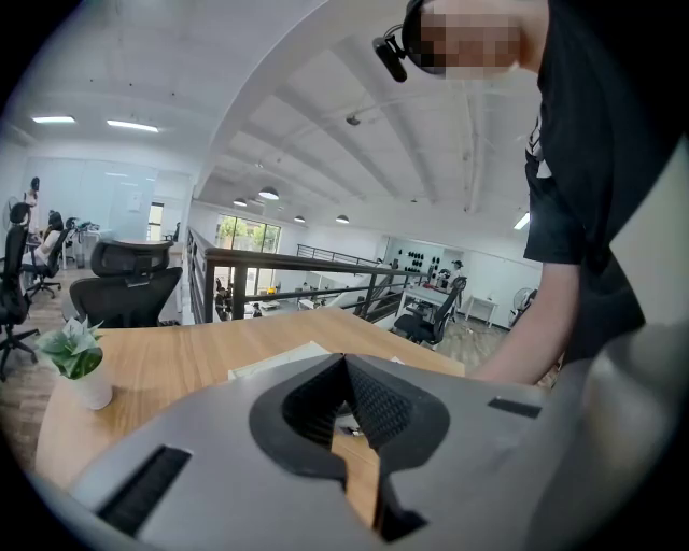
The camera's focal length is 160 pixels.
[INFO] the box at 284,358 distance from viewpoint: 0.37 m
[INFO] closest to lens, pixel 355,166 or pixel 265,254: Pixel 265,254
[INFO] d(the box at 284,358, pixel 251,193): 7.27 m
